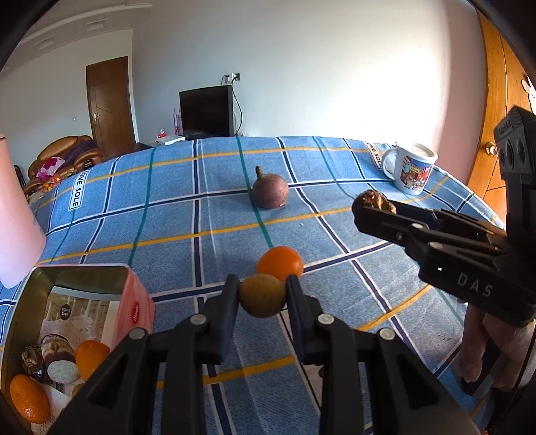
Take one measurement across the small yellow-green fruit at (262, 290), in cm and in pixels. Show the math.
Physical size ≈ 2.5 cm
Opposite edges: (262, 273), (262, 318)
Apparent size = 318 − 273 = 45 px
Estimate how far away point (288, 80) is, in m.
1.08
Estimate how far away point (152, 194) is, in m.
0.27
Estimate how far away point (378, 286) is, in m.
0.17
